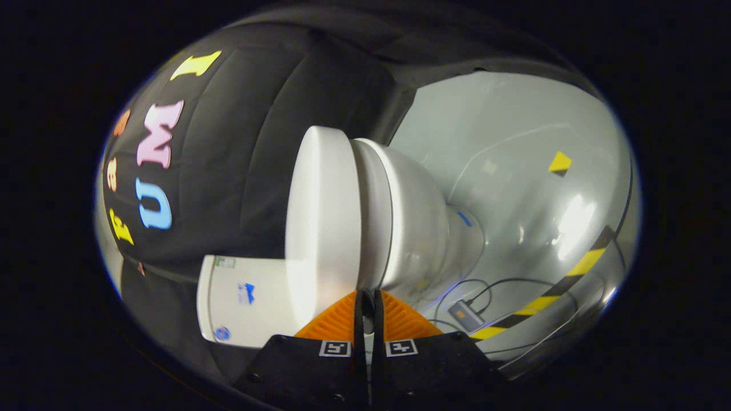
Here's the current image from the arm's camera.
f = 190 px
The depth at the glossy grey floor at (x=513, y=170) is 316 mm.
Along the camera's viewing axis, the spot at (x=407, y=84) is 669 mm out.
The tank at (x=245, y=302) lies at a distance from the glossy grey floor at (x=513, y=170) of about 738 mm.
Looking at the spot at (x=499, y=157) and the spot at (x=480, y=308), what sits nearer the lens is the spot at (x=480, y=308).
The tank at (x=245, y=302) lies at roughly 346 mm from the camera.
Measured from the camera, the spot at (x=348, y=106) is 673 mm away.
In camera coordinates, the spot at (x=439, y=147) has a depth of 544 mm.
From the viewpoint of this photo, the spot at (x=376, y=93) is 682 mm away.
